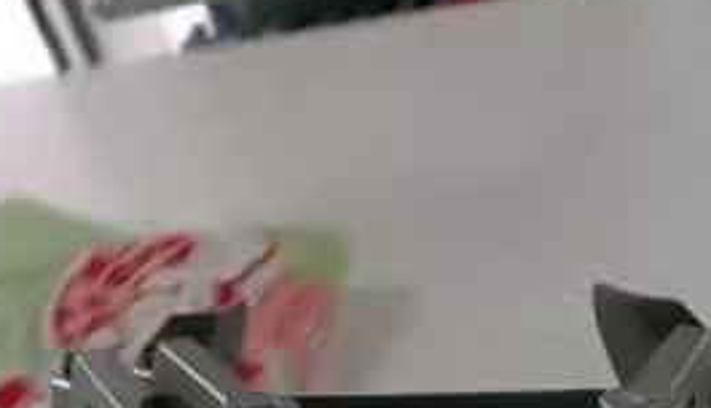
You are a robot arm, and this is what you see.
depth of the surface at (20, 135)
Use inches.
29 in
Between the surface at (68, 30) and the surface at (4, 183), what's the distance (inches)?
75 in
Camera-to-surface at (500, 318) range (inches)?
14 in
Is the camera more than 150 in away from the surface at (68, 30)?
No
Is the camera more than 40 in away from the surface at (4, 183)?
No
